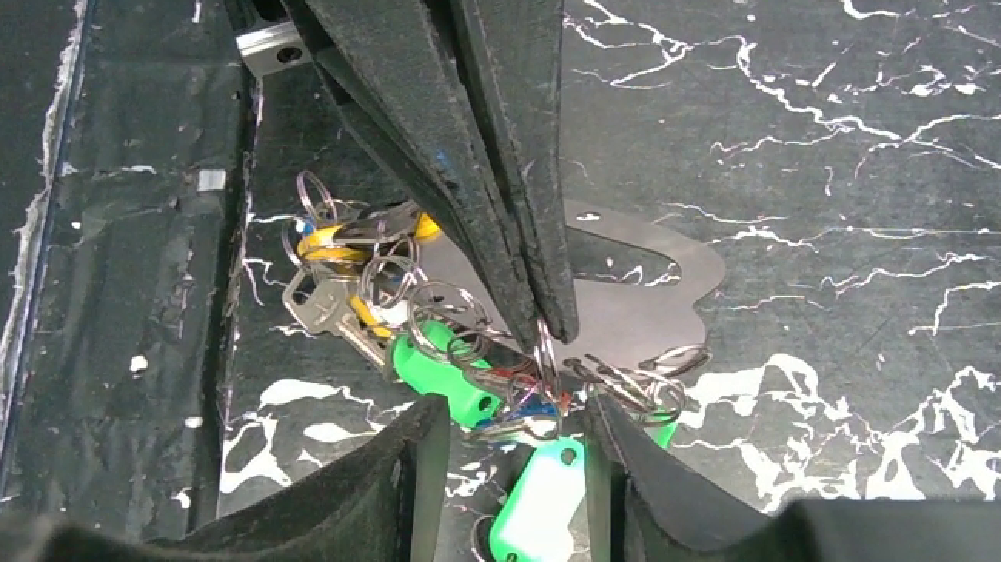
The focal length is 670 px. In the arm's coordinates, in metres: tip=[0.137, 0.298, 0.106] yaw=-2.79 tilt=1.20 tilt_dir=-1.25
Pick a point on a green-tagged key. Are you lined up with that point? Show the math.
Green-tagged key: at (530, 541)
Going straight down, the gripper lands at: (502, 460)
Error right in the image ≈ 0.010 m
Error up in the image ≈ -0.028 m
Image right, in the arm's axes = (cos(yaw), sin(yaw)) = (cos(-2.79), sin(-2.79)) = (-0.939, -0.344)
Image up, in the arm's axes = (-sin(yaw), cos(yaw)) = (0.344, -0.939)
Move = error right × image right + error up × image up = 0.010 × (-0.939, -0.344) + (-0.028) × (0.344, -0.939) = (-0.019, 0.023) m
New position = tip + move = (0.137, 0.298) + (-0.019, 0.023) = (0.118, 0.321) m
Distance to move = √((-0.019)² + 0.023²) = 0.030 m
Lined up (within 0.02 m)? 0.030 ≥ 0.02, so no
